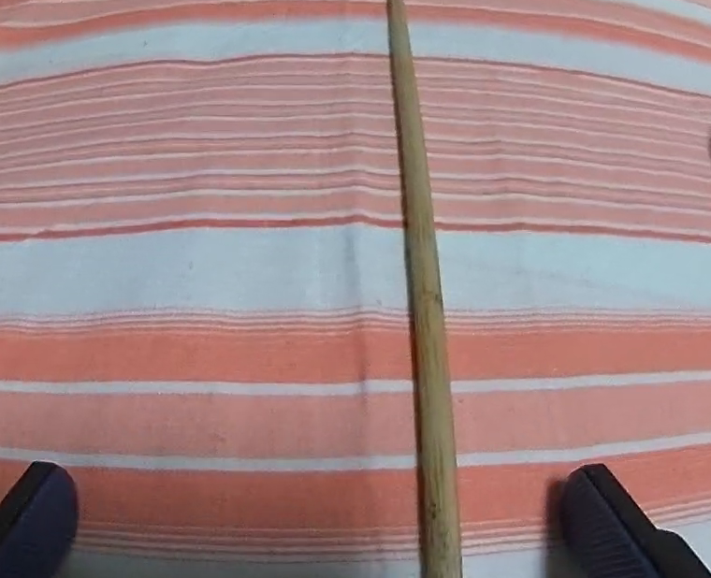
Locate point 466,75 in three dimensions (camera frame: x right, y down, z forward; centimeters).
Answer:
(4.0, -7.5, 19.2)

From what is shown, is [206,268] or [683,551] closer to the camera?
[683,551]

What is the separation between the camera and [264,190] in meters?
0.154

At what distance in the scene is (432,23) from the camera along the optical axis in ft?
0.696

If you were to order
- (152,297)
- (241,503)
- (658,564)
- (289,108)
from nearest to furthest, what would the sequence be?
(658,564) → (241,503) → (152,297) → (289,108)

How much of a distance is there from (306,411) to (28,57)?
0.616ft

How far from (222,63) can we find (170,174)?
0.058 meters

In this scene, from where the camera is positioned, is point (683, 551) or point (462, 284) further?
point (462, 284)

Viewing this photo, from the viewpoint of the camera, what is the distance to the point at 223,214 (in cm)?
14.8

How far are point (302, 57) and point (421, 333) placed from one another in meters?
0.116

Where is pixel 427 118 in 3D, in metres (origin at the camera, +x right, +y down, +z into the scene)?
(0.023, -0.054, 0.175)

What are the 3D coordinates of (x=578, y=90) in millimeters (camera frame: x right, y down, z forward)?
(83, -73, 193)

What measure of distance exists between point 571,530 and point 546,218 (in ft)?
0.281

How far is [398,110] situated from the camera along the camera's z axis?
0.176 metres

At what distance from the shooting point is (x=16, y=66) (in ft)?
0.627

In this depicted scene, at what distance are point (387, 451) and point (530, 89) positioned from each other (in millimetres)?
140

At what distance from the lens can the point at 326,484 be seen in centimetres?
10.9

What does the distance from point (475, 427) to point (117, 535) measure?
77mm

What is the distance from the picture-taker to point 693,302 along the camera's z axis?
141mm

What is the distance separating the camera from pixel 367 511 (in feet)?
0.350

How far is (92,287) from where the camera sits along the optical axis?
13.3 cm

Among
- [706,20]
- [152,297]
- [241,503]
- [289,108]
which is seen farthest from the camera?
[706,20]

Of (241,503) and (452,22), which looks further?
(452,22)
